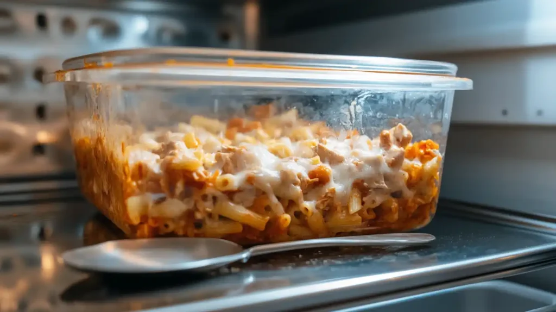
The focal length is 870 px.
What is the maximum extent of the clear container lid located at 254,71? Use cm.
Roughly 20 cm at its longest.
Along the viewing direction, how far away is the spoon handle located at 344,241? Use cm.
42 cm or so.
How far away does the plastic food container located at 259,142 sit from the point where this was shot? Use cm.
I'd estimate 46 cm.
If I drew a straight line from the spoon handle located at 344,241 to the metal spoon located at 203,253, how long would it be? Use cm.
Around 7 cm, point to point.
